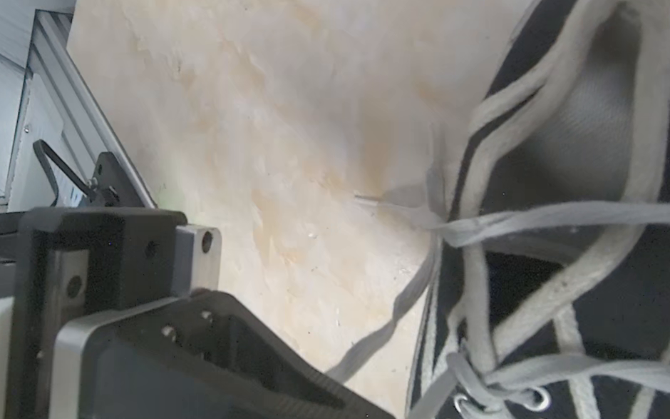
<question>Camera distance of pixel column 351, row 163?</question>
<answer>26.6cm</answer>
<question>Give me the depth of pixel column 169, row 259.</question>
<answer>15.2cm</answer>
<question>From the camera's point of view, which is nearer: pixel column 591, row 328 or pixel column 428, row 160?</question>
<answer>pixel column 591, row 328</answer>
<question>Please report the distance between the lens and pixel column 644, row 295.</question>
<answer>13.5cm</answer>
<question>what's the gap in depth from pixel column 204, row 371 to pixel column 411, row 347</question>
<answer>14.3cm</answer>
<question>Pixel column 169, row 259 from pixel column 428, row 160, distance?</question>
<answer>13.6cm</answer>
